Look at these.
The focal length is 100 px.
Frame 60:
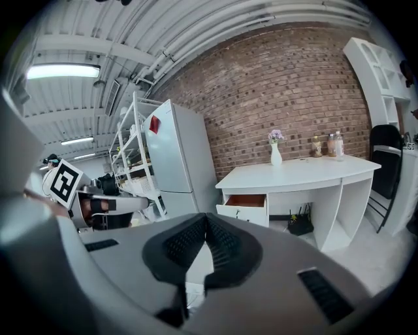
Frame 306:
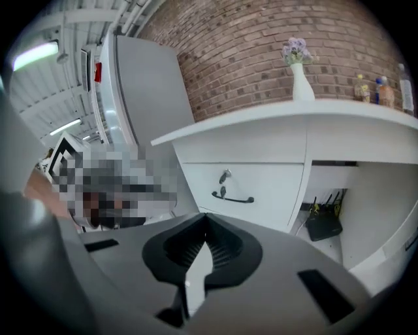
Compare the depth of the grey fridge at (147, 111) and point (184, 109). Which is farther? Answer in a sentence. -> Between the grey fridge at (147, 111) and point (184, 109), the one lying at greater depth is point (184, 109).
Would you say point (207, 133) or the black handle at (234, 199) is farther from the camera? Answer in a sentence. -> As for point (207, 133) and the black handle at (234, 199), the farther away is the black handle at (234, 199).
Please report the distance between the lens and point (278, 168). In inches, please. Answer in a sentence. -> The camera is separated from point (278, 168) by 6.2 inches.
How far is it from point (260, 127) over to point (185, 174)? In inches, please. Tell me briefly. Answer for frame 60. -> Straight-line distance, point (260, 127) to point (185, 174): 35.3 inches.
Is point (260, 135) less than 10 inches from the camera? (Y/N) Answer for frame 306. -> Y
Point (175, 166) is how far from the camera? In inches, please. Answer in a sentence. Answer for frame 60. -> Along the camera's viewing axis, point (175, 166) is 33.1 inches out.
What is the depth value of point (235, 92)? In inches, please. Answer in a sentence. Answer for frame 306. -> The camera is separated from point (235, 92) by 21.6 inches.
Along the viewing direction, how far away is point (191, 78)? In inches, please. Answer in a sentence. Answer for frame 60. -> The camera depth at point (191, 78) is 47.3 inches.
